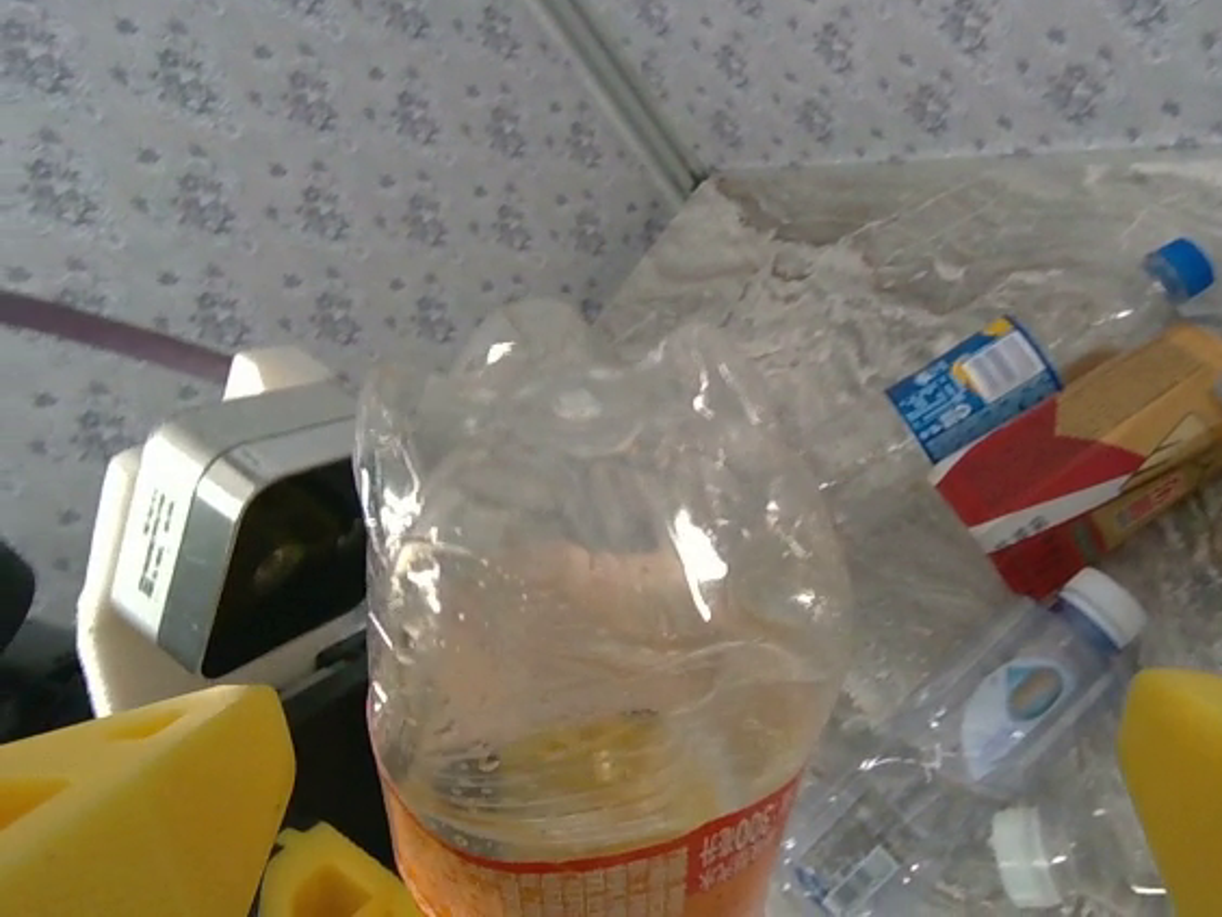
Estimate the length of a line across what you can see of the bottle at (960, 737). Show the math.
Real span: about 6.1 cm
Endpoints: (919, 692), (1014, 797)
Span in pixels = sqrt((1014 - 919)^2 + (797 - 692)^2) = 142 px
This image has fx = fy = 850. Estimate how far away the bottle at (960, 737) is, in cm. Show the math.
Depth = focal length * real span / span in pixels = 850 * 6.1 / 142 = 36.5 cm
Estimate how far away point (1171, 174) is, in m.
0.52
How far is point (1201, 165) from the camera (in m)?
0.51
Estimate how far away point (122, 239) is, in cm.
59.6
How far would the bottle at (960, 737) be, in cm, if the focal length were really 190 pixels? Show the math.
Depth = focal length * real span / span in pixels = 190 * 6.1 / 142 = 8.2 cm
